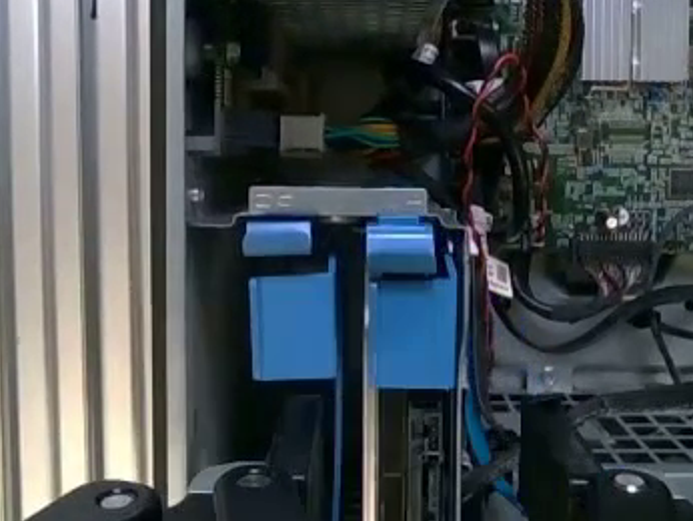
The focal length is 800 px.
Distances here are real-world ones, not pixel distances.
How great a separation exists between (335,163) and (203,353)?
0.285ft

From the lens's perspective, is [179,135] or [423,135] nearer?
[179,135]

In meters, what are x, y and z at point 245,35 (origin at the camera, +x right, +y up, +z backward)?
(-0.028, 0.063, -0.217)

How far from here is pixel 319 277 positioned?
0.650 ft

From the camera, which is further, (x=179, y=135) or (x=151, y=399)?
(x=151, y=399)

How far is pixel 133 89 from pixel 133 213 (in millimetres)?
56

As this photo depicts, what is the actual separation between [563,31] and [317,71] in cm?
10.5

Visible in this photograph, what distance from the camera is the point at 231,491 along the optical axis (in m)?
0.114

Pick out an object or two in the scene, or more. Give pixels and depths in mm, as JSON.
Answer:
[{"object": "flat silver hard drive", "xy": [413, 509], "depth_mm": 202}]

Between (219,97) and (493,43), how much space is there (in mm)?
126

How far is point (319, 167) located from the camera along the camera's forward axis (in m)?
0.258

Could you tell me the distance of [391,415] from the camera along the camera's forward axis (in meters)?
0.199

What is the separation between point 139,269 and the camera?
360 millimetres

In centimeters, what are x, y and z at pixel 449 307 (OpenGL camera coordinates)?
(2.5, -1.1, -19.0)

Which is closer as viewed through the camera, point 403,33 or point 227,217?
point 227,217

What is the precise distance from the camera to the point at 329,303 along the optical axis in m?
0.199

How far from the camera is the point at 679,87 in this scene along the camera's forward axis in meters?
0.321

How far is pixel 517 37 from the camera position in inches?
12.54
